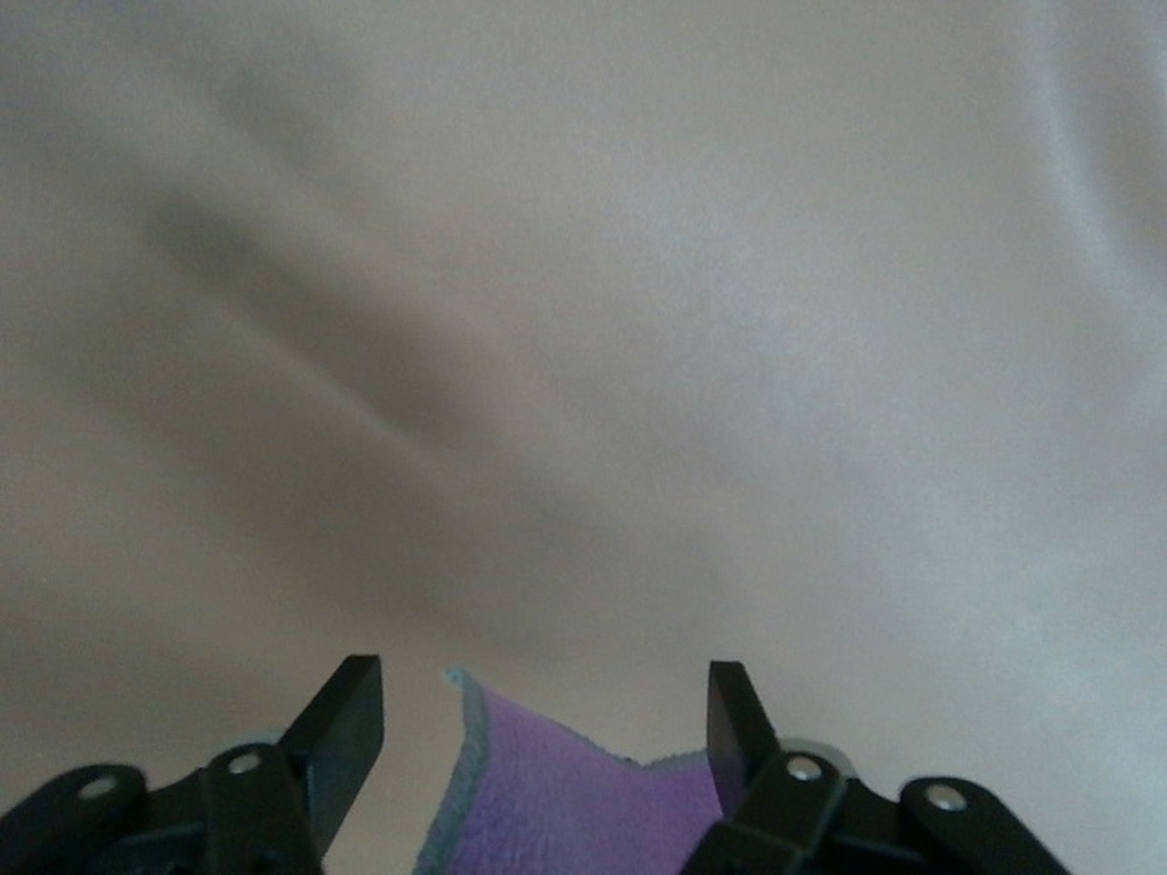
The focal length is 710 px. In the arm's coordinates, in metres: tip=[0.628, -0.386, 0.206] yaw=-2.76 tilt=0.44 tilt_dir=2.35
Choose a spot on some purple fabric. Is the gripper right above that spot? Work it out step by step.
Purple fabric: pixel (540, 802)
Spot straight below the gripper: (544, 712)
Offset right in the picture ≈ -0.005 m
Offset up in the picture ≈ 0.007 m (as if seen from straight overhead; perspective puts the point's pixel below the landing spot)
Picture right, in the arm's axes = (cos(yaw), sin(yaw)) = (cos(-2.76), sin(-2.76)) = (-0.928, -0.372)
Picture up, in the arm's axes = (-sin(yaw), cos(yaw)) = (0.372, -0.928)
Move = offset right × picture right + offset up × picture up = -0.005 × (-0.928, -0.372) + 0.007 × (0.372, -0.928) = (0.007, -0.005) m
Goal = tip + move = (0.628, -0.386) + (0.007, -0.005) = (0.635, -0.391) m
Length of the move = √(0.007² + (-0.005)²) = 0.009 m
Lined up (within 0.02 m)? 0.009 < 0.02, so yes
